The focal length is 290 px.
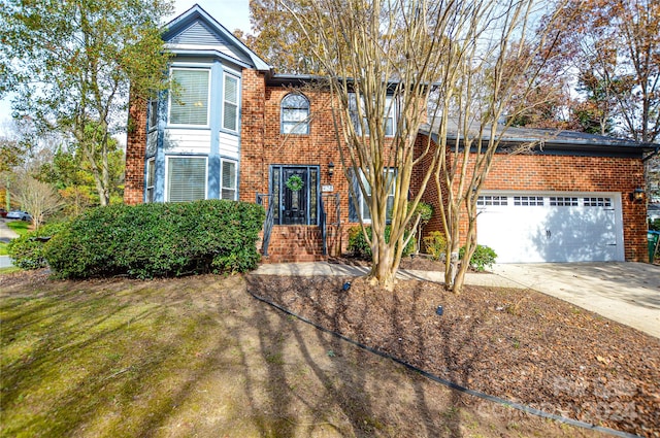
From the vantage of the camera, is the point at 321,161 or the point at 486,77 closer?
the point at 486,77

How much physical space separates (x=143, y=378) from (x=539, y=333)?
4317 mm

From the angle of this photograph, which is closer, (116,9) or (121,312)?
(121,312)

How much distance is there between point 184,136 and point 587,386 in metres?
9.94

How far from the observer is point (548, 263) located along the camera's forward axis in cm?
872

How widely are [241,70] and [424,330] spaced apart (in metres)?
9.52

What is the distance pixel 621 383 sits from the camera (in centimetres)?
264

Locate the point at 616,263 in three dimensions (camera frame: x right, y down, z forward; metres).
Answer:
(8.45, 1.31, 8.67)

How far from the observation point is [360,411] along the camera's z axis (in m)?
2.21

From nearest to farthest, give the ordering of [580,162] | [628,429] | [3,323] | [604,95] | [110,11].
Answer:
[628,429] < [3,323] < [110,11] < [580,162] < [604,95]

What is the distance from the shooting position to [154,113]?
9258 mm

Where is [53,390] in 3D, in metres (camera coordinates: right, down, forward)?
(-2.20, 1.36, 2.33)

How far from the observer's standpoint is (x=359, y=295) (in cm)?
450

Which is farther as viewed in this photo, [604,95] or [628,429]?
[604,95]

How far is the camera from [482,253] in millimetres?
7355

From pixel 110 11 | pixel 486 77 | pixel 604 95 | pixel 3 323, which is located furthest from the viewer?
pixel 604 95

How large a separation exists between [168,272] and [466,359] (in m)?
5.50

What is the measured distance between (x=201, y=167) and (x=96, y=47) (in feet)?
11.5

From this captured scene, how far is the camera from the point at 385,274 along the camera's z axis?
184 inches

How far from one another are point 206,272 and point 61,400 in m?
3.87

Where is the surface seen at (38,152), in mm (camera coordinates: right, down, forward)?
(-18081, -4160, 18219)

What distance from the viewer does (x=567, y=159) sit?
9000 millimetres

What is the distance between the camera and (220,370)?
2670 mm
